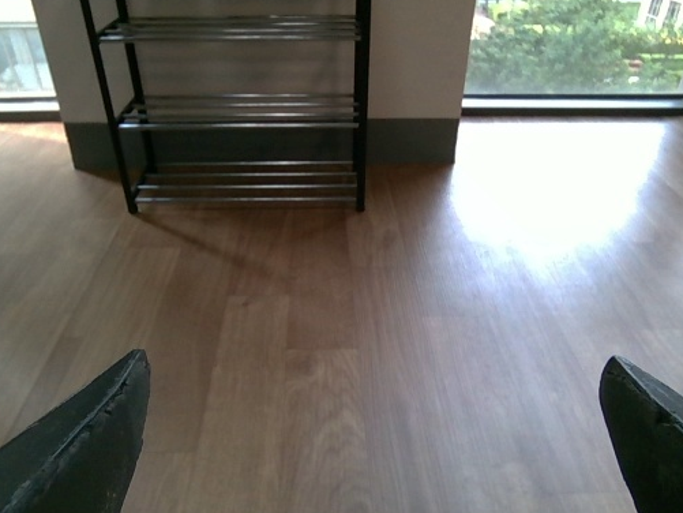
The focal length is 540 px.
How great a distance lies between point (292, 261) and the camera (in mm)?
1022

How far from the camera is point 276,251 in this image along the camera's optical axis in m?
1.05

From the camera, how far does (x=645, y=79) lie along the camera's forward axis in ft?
5.63

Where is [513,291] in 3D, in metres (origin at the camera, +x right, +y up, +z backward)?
(0.297, -0.060, -0.947)

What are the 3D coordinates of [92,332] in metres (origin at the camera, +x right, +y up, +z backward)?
(-0.390, -0.118, -0.840)

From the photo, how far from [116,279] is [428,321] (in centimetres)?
55.2

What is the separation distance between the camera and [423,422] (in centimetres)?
71.4

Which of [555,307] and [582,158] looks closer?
[555,307]

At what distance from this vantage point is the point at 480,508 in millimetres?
617

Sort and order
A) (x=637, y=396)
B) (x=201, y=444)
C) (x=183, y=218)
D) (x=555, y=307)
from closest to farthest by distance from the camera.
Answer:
(x=637, y=396), (x=201, y=444), (x=555, y=307), (x=183, y=218)

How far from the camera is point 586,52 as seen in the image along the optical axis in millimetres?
1674

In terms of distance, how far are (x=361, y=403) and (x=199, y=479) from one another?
0.23 meters

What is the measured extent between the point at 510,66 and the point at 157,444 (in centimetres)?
150.5

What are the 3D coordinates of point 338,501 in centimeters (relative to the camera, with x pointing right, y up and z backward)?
(-0.3, -28.0, -62.2)

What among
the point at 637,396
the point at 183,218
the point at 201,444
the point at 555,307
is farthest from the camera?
the point at 183,218

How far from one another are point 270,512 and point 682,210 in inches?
43.07

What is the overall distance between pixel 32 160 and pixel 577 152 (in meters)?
1.46

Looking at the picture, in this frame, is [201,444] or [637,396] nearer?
[637,396]

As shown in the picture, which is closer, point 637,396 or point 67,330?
point 637,396

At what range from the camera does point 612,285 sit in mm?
961

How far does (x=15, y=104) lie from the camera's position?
156.3 centimetres

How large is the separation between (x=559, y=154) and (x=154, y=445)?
125.4cm

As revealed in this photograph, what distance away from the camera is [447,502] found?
24.51 inches
